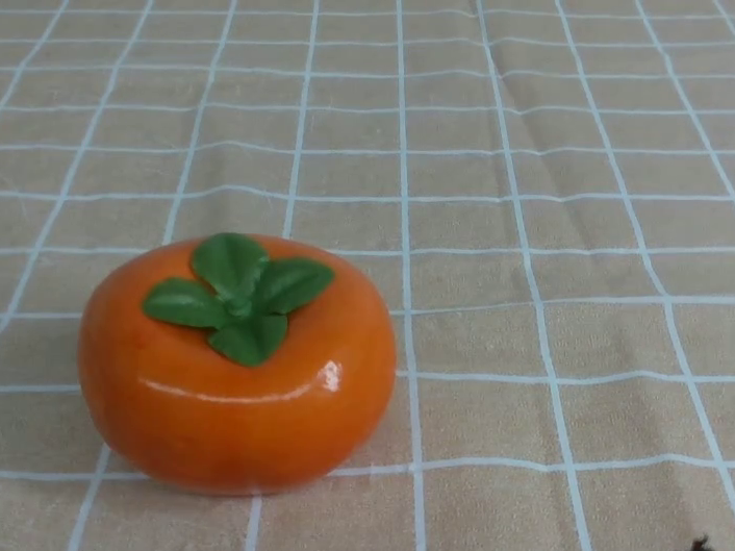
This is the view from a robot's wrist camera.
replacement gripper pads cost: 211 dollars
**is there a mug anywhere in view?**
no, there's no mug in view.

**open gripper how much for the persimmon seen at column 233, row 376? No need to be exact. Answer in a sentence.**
My estimate is 3 inches.

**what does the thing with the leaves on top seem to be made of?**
it looks like smooth, shiny plastic.

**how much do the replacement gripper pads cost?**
211 dollars

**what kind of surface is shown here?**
it's a tan cloth with a grid of pale lines.

